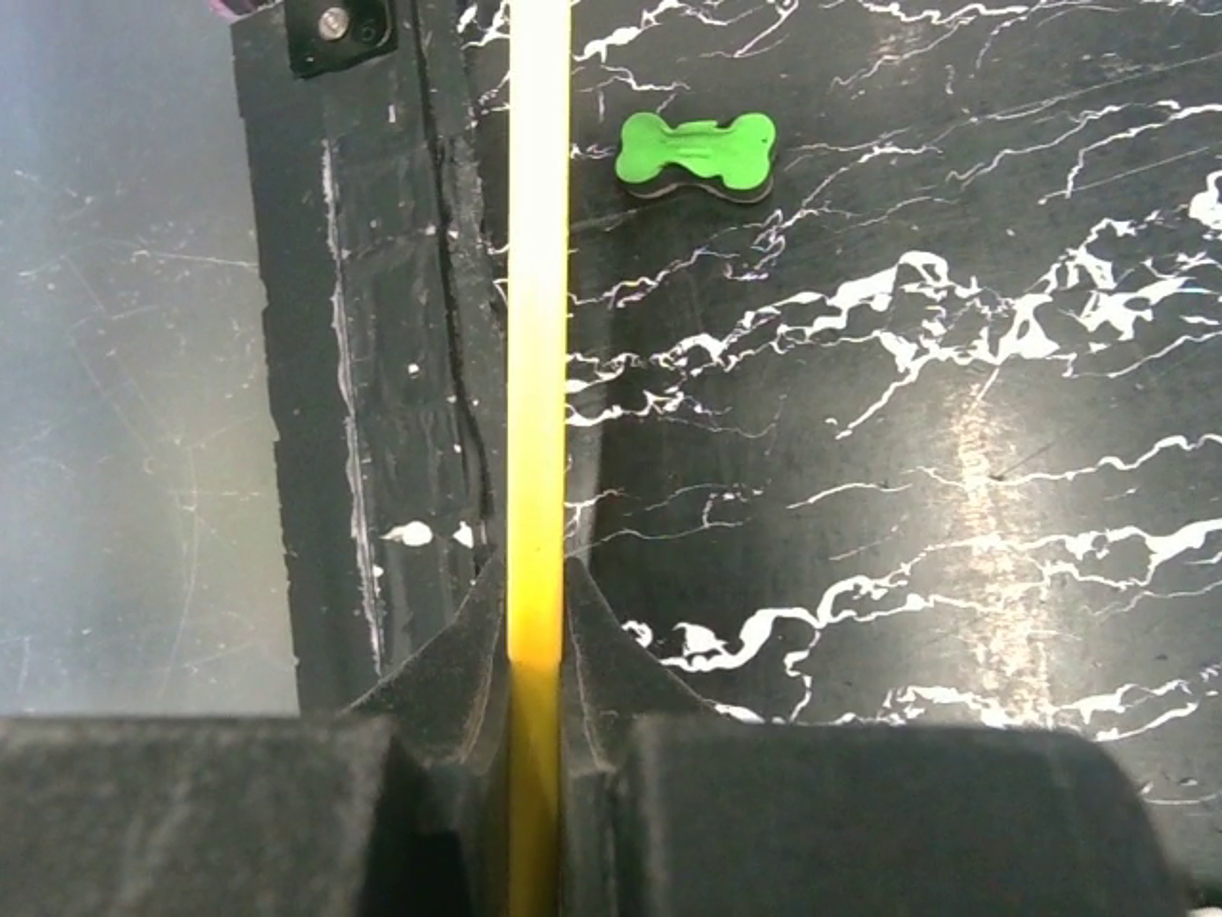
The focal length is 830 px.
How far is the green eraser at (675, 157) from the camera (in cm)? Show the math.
Physical size ≈ 7.3 cm
Opposite edges: (617, 157), (772, 157)
Size in the image = 772 - 617 = 155 px
Distance = focal length × physical size / size in the image = 830 × 7.3 / 155 = 39.1 cm
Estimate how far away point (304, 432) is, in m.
0.478
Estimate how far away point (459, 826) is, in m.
0.049
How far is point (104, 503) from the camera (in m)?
0.529
